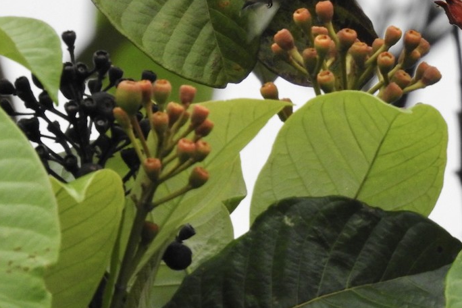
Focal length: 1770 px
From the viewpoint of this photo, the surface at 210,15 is 23.2in away.
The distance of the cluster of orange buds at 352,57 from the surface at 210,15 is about 2.3in.
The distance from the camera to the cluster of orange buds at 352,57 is 22.0in.
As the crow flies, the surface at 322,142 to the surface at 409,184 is 1.2in.
